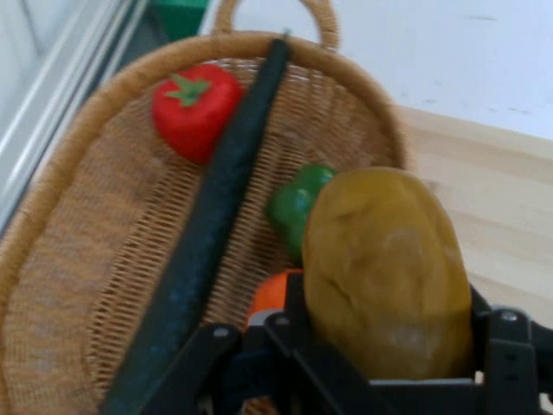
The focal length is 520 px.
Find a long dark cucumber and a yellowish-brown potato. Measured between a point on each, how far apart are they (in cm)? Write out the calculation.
Long dark cucumber: pixel (211, 234), depth ≈ 37.0 cm
Yellowish-brown potato: pixel (385, 272), depth ≈ 13.7 cm
Difference in the image plane ≈ 7.5 cm
Depth difference = 37.0 - 13.7 = 23.3 cm
Total distance = √(difference in the image plane² + depth difference²) = √(7.5² + 23.3²) = 24.5 cm
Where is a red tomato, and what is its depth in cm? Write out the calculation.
Position in the image: (194, 111)
Opposite edges: (169, 145), (215, 64)
Size in the image = √((215 - 169)² + (145 - 64)²) = 93 px
Physical size ≈ 7.4 cm
Depth = focal length · physical size / size in the image = 520 · 7.4 / 93 = 41.4 cm
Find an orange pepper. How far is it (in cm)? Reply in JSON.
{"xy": [272, 293], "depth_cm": 32.1}
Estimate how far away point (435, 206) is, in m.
0.155
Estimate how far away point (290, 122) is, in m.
0.456
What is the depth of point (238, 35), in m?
0.423
